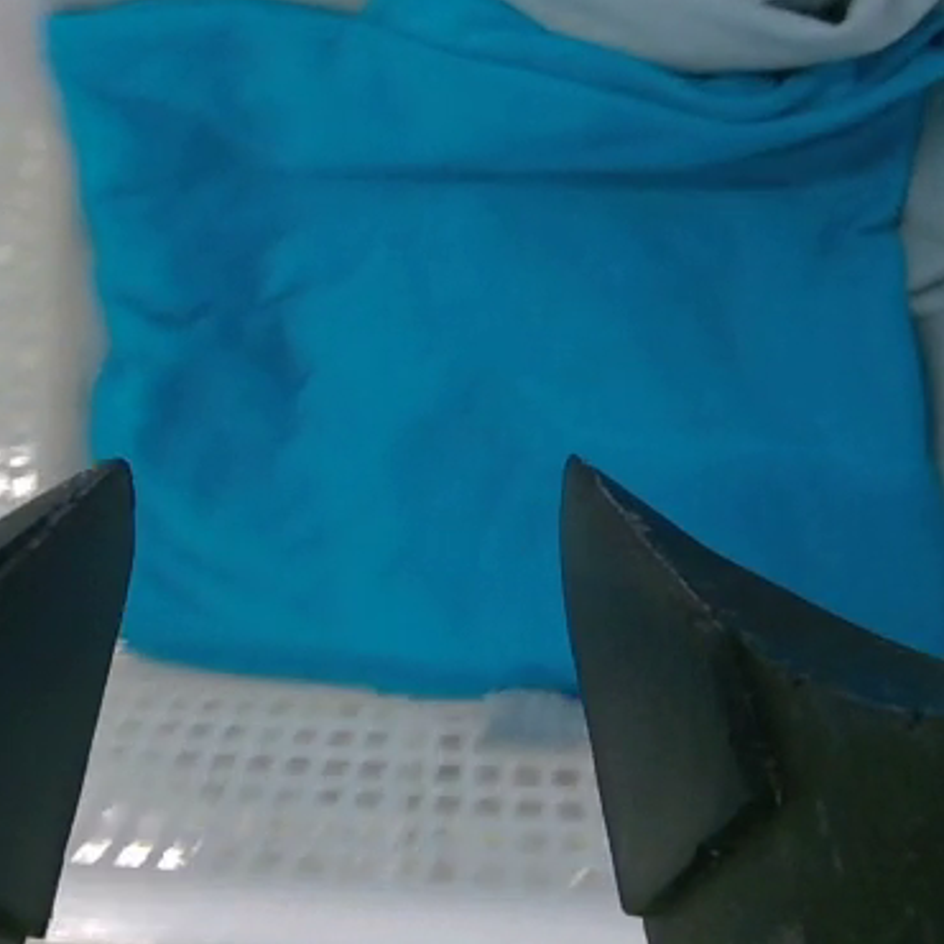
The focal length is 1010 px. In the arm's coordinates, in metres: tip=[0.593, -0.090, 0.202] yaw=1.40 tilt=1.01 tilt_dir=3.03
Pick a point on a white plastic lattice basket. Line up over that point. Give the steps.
White plastic lattice basket: pixel (264, 820)
Going straight down, the gripper lands at: (416, 490)
Error right in the picture ≈ -0.036 m
Error up in the picture ≈ -0.081 m
Picture right, in the arm's axes = (cos(yaw), sin(yaw)) = (cos(1.40), sin(1.40)) = (0.170, 0.985)
Picture up, in the arm's axes = (-sin(yaw), cos(yaw)) = (-0.985, 0.170)
Move = error right * picture right + error up * picture up = -0.036 * (0.170, 0.985) + (-0.081) * (-0.985, 0.170) = (0.074, -0.049) m
Goal = tip + move = (0.593, -0.090) + (0.074, -0.049) = (0.667, -0.139) m
Distance to move = sqrt(0.074^2 + (-0.049)^2) = 0.089 m
Lined up before moving (within 0.02 m)? 0.089 >= 0.02, so no
